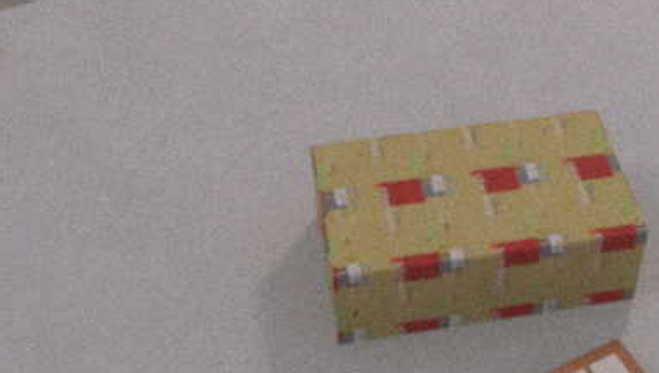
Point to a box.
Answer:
(474, 224)

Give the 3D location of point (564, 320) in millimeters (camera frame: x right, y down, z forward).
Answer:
(128, 73, 603)

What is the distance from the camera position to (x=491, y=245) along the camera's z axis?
1.861 feet

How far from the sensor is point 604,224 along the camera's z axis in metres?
0.572

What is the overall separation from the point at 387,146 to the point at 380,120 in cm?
10.0

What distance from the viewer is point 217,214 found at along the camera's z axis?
67.1 cm

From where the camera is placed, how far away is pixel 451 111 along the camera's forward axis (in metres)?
0.719

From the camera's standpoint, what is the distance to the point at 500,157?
60.9 cm

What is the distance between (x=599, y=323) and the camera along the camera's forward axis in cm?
60.0

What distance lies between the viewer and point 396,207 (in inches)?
23.18

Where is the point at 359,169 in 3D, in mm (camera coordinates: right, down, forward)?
(17, -9, 609)

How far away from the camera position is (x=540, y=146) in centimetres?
61.3
